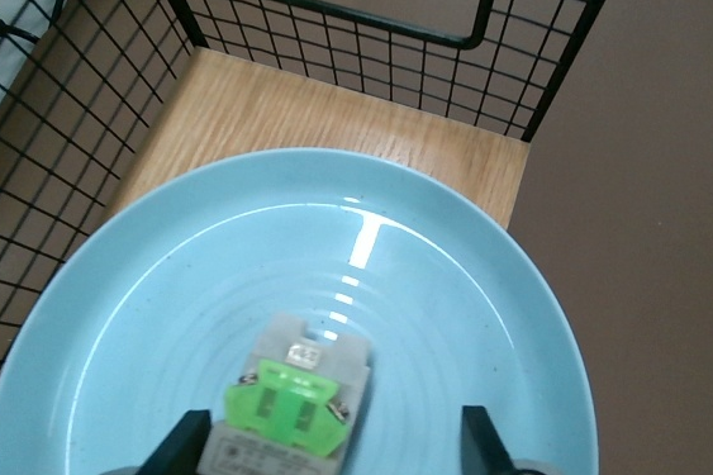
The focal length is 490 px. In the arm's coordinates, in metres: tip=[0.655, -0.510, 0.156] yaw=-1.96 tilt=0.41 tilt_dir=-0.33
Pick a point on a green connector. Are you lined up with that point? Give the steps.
Green connector: pixel (289, 423)
Going straight down, the gripper lands at: (339, 424)
Offset right in the picture ≈ -0.012 m
Offset up in the picture ≈ 0.001 m
Picture right, in the arm's axes = (cos(yaw), sin(yaw)) = (cos(-1.96), sin(-1.96)) = (-0.379, -0.925)
Picture up, in the arm's axes = (-sin(yaw), cos(yaw)) = (0.925, -0.379)
Move = offset right · picture right + offset up · picture up = -0.012 · (-0.379, -0.925) + 0.001 · (0.925, -0.379) = (0.005, 0.011) m
New position = tip + move = (0.655, -0.510) + (0.005, 0.011) = (0.660, -0.499) m
Distance to move = √(0.005² + 0.011²) = 0.012 m
Lined up (within 0.02 m)? 0.012 < 0.02, so yes
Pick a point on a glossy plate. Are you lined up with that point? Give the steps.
Glossy plate: pixel (466, 297)
Going straight down, the gripper lands at: (339, 424)
Offset right in the picture ≈ 0.045 m
Offset up in the picture ≈ 0.042 m
Picture right, in the arm's axes = (cos(yaw), sin(yaw)) = (cos(-1.96), sin(-1.96)) = (-0.379, -0.925)
Picture up, in the arm's axes = (-sin(yaw), cos(yaw)) = (0.925, -0.379)
Move = offset right · picture right + offset up · picture up = 0.045 · (-0.379, -0.925) + 0.042 · (0.925, -0.379) = (0.022, -0.058) m
New position = tip + move = (0.655, -0.510) + (0.022, -0.058) = (0.677, -0.568) m
Distance to move = √(0.022² + (-0.058)²) = 0.062 m
Lined up (within 0.02 m)? 0.062 ≥ 0.02, so no
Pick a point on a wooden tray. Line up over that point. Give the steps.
Wooden tray: pixel (342, 127)
Going straight down, the gripper lands at: (339, 424)
Offset right in the picture ≈ 0.000 m
Offset up in the picture ≈ 0.116 m
Picture right, in the arm's axes = (cos(yaw), sin(yaw)) = (cos(-1.96), sin(-1.96)) = (-0.379, -0.925)
Picture up, in the arm's axes = (-sin(yaw), cos(yaw)) = (0.925, -0.379)
Move = offset right · picture right + offset up · picture up = 0.000 · (-0.379, -0.925) + 0.116 · (0.925, -0.379) = (0.107, -0.044) m
New position = tip + move = (0.655, -0.510) + (0.107, -0.044) = (0.762, -0.554) m
Distance to move = √(0.107² + (-0.044)²) = 0.116 m
Lined up before moving (within 0.02 m)? 0.116 ≥ 0.02, so no
